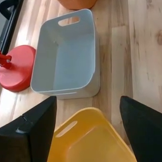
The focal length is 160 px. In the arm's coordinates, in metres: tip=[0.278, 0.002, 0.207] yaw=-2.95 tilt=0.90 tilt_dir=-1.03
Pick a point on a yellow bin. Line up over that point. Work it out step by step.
Yellow bin: at (88, 134)
Going straight down, the gripper lands at: (130, 137)
Gap right in the picture ≈ -0.081 m
Gap up in the picture ≈ 0.010 m
Picture right, in the arm's axes = (cos(yaw), sin(yaw)) = (cos(-2.95), sin(-2.95)) = (-0.982, -0.190)
Picture up, in the arm's axes = (-sin(yaw), cos(yaw)) = (0.190, -0.982)
Move = gap right × picture right + gap up × picture up = -0.081 × (-0.982, -0.190) + 0.010 × (0.190, -0.982) = (0.081, 0.006) m
Target = tip + move = (0.278, 0.002) + (0.081, 0.006) = (0.359, 0.008) m
Length of the move = √(0.081² + 0.006²) = 0.081 m
Already lined up (within 0.02 m)? 0.081 ≥ 0.02, so no
